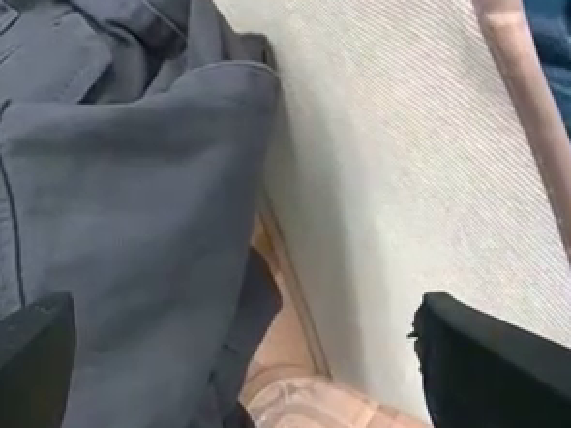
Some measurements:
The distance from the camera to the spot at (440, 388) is 4 in.
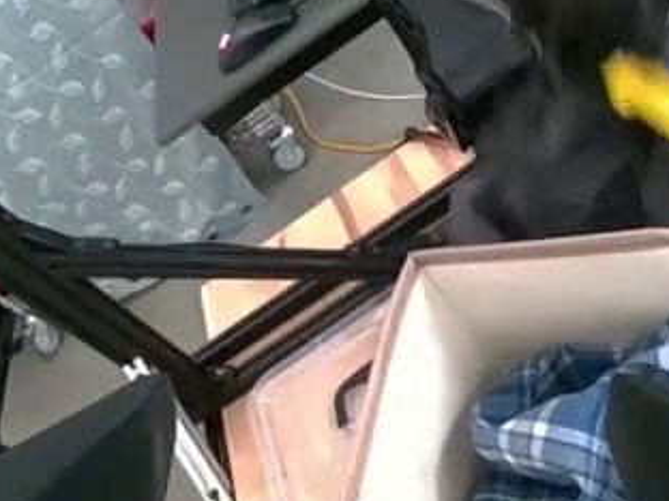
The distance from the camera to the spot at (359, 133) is 103 in.
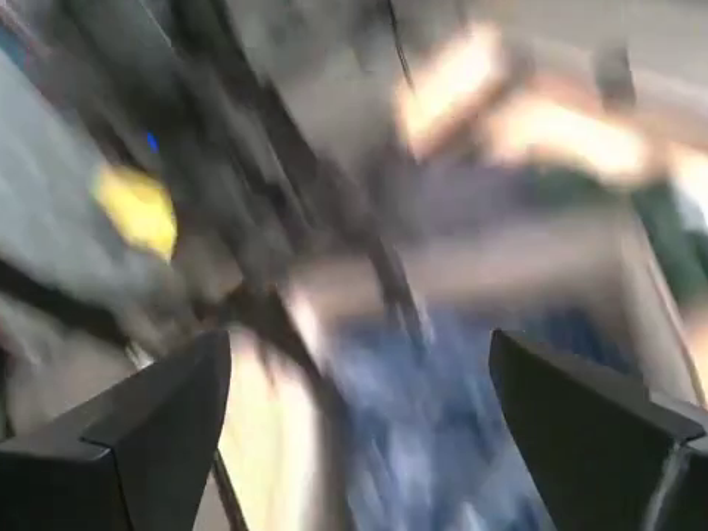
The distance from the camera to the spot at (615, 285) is 21 in.
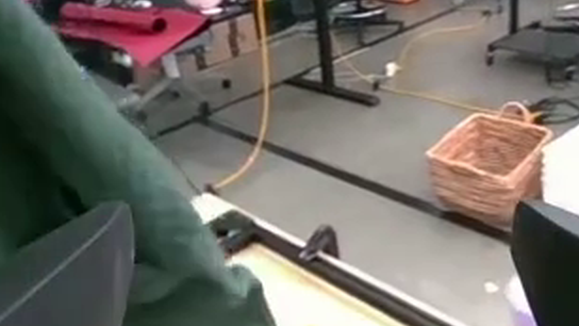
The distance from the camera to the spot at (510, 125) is 104 in.
